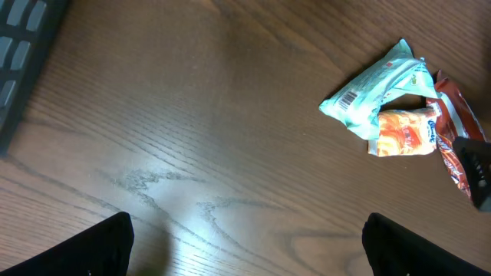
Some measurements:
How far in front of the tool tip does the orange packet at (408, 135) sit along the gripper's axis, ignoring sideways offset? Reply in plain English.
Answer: 192 mm from the fingertips.
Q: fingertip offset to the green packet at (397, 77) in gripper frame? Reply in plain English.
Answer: Should be 159 mm right, 16 mm up and 193 mm forward.
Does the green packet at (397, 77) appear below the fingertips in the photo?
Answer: No.
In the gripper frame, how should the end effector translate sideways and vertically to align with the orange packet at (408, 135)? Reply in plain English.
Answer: To center the orange packet at (408, 135) on the tool axis, the gripper moves 189 mm right and 52 mm down.
